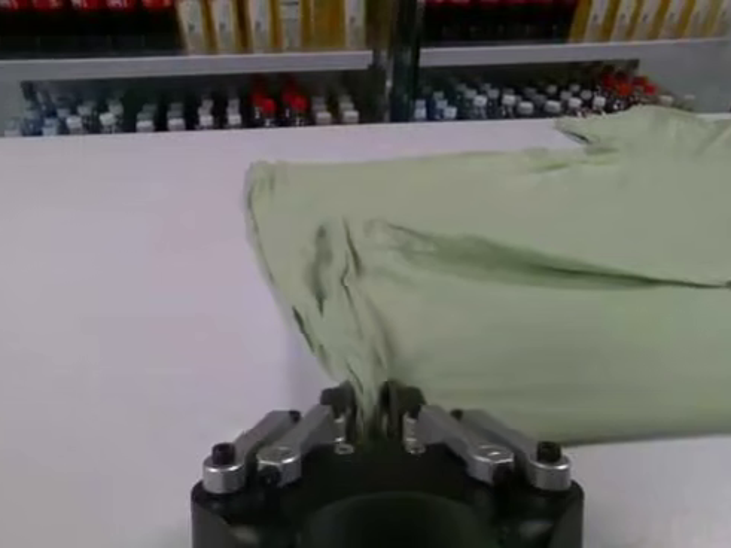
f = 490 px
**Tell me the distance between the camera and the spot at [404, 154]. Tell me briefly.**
About 48.4 centimeters from the camera.

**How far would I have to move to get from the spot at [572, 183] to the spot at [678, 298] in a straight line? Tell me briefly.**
approx 16.1 centimeters

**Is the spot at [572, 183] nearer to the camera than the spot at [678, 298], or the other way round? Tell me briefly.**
The spot at [678, 298] sits closer.

